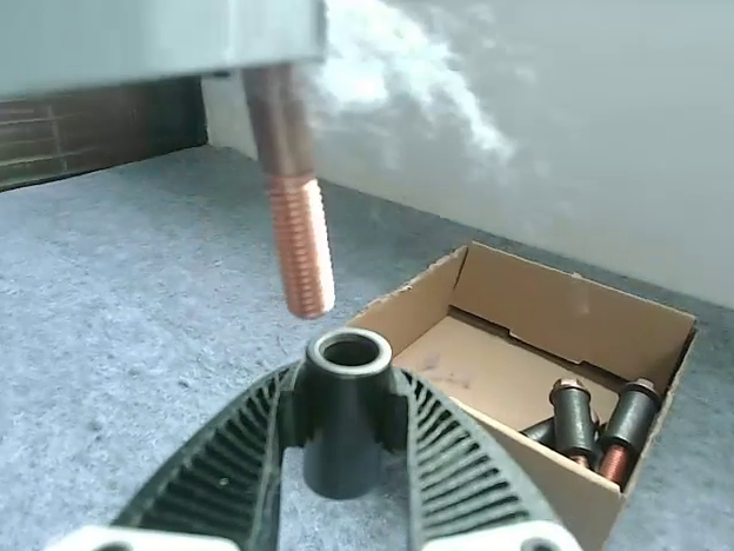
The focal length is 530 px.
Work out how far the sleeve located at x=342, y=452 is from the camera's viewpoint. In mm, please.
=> 116 millimeters
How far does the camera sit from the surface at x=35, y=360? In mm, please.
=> 339 millimeters
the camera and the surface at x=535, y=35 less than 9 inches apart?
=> No
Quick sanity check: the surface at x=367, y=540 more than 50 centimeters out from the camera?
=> No
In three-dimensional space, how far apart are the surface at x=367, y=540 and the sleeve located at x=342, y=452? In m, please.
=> 0.14 meters
